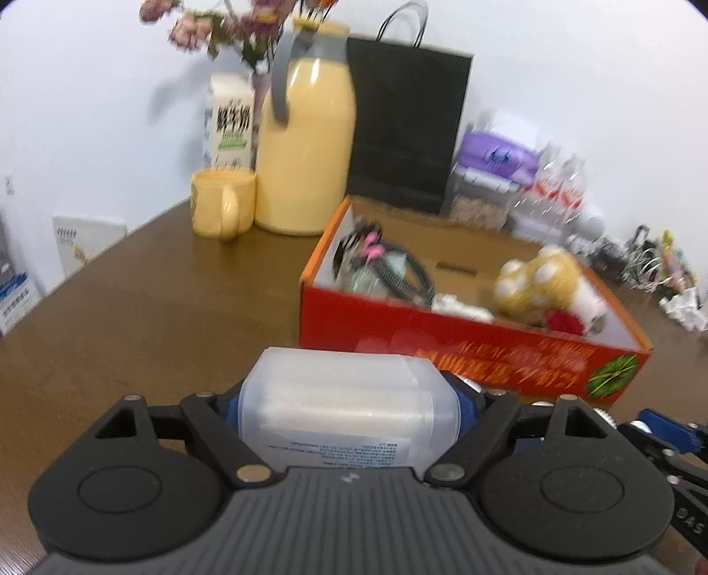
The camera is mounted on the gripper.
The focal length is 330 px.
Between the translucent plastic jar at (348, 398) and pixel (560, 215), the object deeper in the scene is pixel (560, 215).
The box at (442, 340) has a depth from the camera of 22.7 centimeters.
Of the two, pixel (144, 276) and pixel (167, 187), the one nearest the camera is pixel (144, 276).
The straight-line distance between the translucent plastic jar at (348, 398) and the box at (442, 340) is 14.0 centimeters.
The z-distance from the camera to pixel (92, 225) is 78.2 centimeters.
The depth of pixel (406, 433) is 9.8 centimeters.
